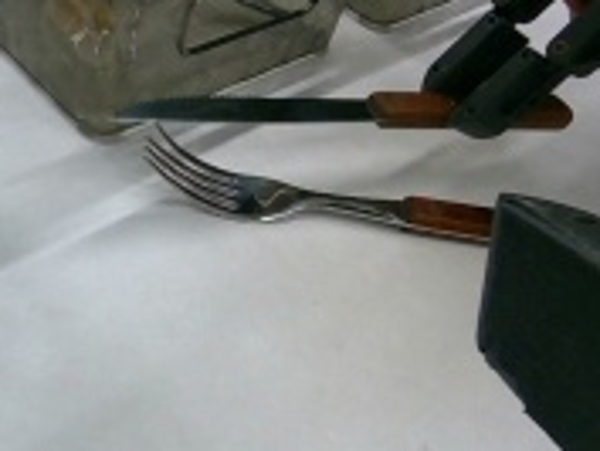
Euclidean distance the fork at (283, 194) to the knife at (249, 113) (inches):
1.3
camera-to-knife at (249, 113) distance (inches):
10.9
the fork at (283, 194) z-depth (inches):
11.2
